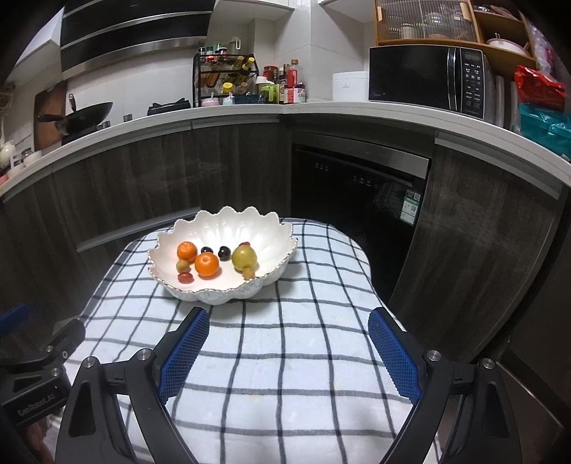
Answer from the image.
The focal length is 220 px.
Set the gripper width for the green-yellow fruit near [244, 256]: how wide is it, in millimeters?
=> approximately 46 mm
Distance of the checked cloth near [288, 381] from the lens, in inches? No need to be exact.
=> approximately 9 in
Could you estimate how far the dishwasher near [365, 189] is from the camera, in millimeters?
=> approximately 608 mm
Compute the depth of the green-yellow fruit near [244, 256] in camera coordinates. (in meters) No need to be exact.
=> approximately 0.39 m
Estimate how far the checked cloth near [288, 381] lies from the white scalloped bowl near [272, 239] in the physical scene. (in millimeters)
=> approximately 297 mm
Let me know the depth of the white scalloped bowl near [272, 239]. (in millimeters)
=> approximately 468 mm
